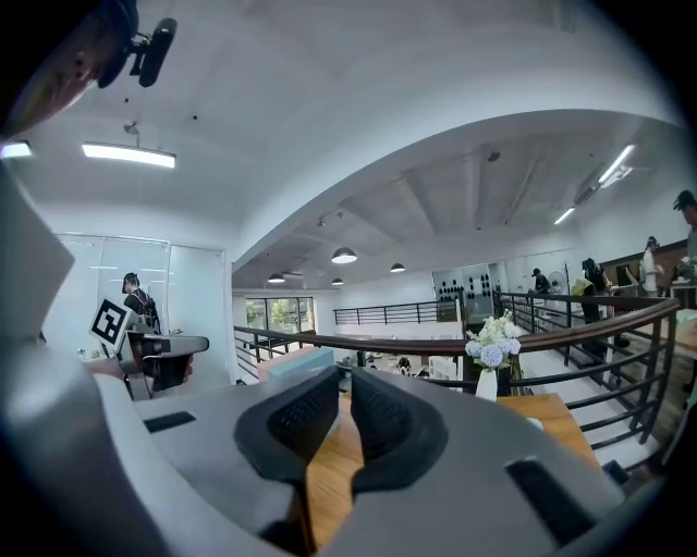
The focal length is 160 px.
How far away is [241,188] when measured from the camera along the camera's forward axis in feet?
8.576

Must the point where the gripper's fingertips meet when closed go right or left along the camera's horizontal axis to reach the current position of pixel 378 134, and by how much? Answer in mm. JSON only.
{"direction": "right", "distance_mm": 225}

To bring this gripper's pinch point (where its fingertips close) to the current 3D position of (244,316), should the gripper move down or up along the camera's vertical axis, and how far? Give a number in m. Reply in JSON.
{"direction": "down", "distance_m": 1.032}

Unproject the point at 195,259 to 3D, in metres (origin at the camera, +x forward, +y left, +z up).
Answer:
(2.088, 2.470, 0.428)

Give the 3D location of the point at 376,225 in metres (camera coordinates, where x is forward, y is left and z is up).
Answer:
(4.784, -0.859, 1.824)

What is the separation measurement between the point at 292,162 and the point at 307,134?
1.250 ft

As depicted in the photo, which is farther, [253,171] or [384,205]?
[384,205]

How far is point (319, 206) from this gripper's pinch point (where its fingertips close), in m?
1.531

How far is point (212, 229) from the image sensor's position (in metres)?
2.303

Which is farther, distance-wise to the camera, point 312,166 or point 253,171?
point 253,171

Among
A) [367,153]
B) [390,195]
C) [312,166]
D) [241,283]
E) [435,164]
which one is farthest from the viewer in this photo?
[241,283]

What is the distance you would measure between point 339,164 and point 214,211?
2.616m

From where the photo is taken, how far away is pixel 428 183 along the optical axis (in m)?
3.027

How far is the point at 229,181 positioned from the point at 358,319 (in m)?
7.173

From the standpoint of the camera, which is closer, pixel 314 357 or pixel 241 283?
pixel 314 357

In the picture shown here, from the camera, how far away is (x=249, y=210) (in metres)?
2.310

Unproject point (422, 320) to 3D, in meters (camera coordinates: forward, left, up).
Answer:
(6.328, -3.028, -1.420)

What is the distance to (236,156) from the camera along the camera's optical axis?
1.909 meters

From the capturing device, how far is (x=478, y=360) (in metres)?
0.391

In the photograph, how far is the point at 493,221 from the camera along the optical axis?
4376mm

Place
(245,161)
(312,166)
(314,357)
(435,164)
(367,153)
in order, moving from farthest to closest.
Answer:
(435,164), (245,161), (312,166), (367,153), (314,357)

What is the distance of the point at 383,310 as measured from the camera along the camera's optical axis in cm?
719.0

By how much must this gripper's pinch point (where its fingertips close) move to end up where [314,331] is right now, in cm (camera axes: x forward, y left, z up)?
(775.8, 165.6, -219.5)

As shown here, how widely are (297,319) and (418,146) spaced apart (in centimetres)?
753.2

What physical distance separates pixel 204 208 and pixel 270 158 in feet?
4.780

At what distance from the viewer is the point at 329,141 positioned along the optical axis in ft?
4.020

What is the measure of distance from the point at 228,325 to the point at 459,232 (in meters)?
7.306
